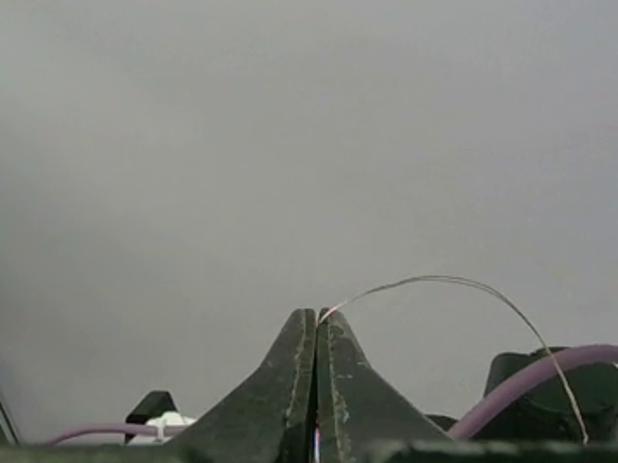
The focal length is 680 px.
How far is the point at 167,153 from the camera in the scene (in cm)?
75.4

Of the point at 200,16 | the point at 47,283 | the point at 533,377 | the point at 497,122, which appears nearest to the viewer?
the point at 533,377

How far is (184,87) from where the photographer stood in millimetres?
727

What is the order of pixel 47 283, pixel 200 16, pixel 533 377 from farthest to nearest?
pixel 47 283 > pixel 200 16 > pixel 533 377

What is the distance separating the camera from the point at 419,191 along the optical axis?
77.8cm

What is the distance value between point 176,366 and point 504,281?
0.420 meters

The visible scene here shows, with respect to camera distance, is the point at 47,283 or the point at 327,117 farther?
the point at 47,283

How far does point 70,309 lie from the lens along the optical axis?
82.3 cm

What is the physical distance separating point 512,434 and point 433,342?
508 mm

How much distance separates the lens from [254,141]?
0.751 metres

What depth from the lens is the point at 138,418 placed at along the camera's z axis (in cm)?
51.6

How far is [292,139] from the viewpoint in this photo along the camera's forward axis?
0.751m

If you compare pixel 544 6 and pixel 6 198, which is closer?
pixel 544 6

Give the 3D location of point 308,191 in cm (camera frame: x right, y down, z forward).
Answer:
(-0.1, -4.5, 77.5)

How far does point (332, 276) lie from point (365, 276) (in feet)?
0.130

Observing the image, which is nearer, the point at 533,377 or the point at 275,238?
the point at 533,377

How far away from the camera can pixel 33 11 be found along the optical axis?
2.282 ft

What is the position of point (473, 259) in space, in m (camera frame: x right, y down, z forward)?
(0.197, 0.033, 0.811)

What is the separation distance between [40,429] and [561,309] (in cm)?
68.5

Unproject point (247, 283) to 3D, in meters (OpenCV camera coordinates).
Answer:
(-0.073, 0.062, 0.816)

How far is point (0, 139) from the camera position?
744mm

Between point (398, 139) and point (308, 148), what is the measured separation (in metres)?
0.100

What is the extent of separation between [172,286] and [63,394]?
8.40 inches
